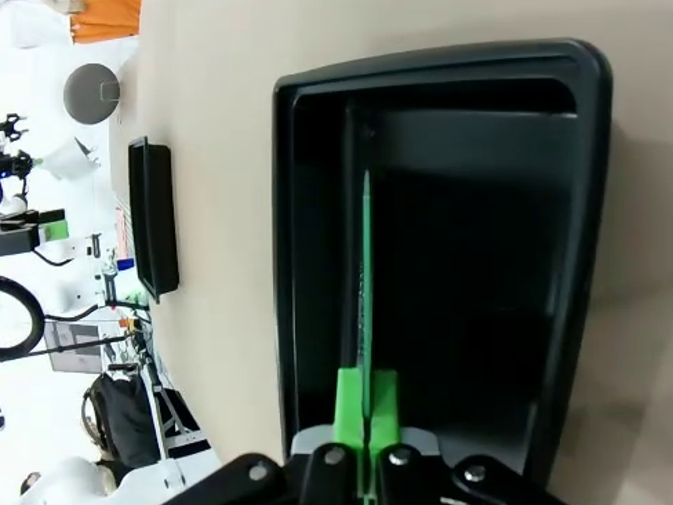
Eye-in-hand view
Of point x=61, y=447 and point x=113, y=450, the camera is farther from point x=61, y=447.
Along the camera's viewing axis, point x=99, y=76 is 1.76 meters out.
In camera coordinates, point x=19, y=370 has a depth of 2.48 meters.
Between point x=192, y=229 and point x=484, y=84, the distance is 0.39 meters.
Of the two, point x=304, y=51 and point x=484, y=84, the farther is point x=304, y=51.
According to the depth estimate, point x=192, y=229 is 0.47 meters from the camera.
